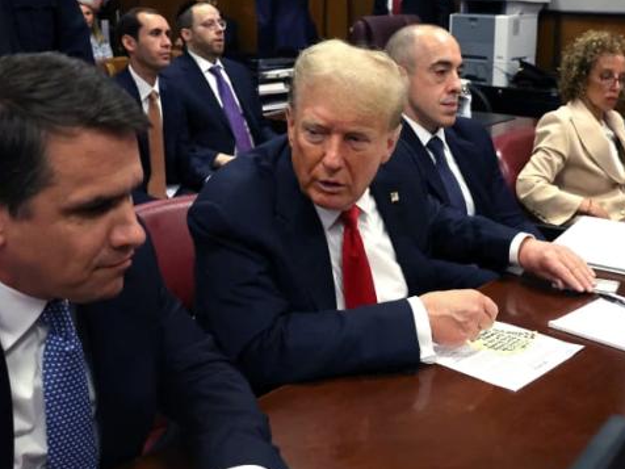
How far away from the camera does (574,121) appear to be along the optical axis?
2990 millimetres

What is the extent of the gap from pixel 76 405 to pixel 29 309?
15cm

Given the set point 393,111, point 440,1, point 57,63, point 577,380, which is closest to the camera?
point 57,63

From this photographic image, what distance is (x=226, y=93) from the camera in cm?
391

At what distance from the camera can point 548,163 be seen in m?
2.92

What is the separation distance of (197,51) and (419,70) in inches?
62.0

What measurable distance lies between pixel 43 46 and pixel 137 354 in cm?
222

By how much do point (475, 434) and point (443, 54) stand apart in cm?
169

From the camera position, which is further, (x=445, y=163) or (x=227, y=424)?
(x=445, y=163)

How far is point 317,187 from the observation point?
1.64 m

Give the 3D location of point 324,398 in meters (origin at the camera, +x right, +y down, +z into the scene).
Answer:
(0.02, 0.26, 1.34)

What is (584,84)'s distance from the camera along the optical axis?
9.97 ft

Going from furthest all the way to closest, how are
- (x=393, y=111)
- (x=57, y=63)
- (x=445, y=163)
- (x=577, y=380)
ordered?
(x=445, y=163)
(x=393, y=111)
(x=577, y=380)
(x=57, y=63)

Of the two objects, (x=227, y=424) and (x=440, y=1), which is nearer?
(x=227, y=424)

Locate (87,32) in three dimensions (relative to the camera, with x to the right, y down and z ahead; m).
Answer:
(-0.86, -0.77, 3.34)

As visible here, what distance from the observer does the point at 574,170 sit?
3011mm

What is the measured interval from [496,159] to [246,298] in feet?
4.68

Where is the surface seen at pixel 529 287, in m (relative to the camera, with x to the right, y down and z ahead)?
(0.47, 0.11, 1.83)

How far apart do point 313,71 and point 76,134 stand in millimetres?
674

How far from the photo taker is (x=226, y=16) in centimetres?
797

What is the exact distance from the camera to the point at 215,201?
1.59m

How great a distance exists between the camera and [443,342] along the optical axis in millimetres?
1447

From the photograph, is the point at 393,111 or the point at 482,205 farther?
the point at 482,205
